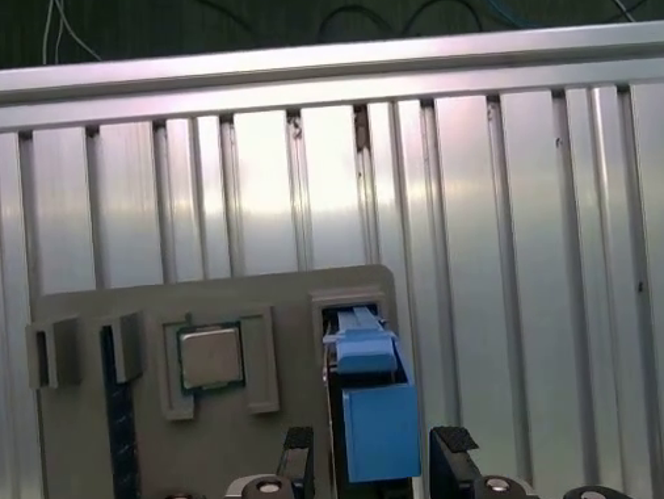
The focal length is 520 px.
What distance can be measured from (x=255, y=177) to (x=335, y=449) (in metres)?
0.193

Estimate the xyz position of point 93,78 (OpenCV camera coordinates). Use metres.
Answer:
(-0.141, -0.101, 0.308)

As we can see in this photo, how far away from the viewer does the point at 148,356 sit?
0.295 meters

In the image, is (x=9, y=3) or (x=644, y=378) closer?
(x=644, y=378)

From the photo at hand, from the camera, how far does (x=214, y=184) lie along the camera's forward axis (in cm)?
30.9

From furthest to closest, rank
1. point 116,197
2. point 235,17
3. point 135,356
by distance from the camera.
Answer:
point 235,17, point 116,197, point 135,356

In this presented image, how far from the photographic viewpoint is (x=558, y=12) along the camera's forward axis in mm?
1160

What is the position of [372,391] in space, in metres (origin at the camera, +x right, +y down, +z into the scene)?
(0.011, 0.040, 0.147)

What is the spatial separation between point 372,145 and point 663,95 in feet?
0.591

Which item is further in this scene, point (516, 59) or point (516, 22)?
point (516, 22)

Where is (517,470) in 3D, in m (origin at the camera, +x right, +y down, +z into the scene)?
(0.110, 0.131, 0.305)

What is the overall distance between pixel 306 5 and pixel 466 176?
991 millimetres

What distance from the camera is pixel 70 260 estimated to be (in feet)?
1.011

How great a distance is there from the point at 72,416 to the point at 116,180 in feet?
0.453

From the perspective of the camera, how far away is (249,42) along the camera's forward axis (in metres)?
1.157

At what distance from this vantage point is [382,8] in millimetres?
1155

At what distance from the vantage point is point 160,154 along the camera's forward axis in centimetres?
31.4

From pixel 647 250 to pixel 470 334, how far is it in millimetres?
119

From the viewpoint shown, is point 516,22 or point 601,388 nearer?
point 601,388

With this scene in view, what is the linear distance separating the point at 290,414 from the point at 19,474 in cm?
16.5

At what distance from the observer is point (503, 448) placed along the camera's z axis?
30.5cm

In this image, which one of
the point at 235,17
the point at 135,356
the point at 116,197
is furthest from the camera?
the point at 235,17

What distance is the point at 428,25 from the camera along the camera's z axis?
1156 mm
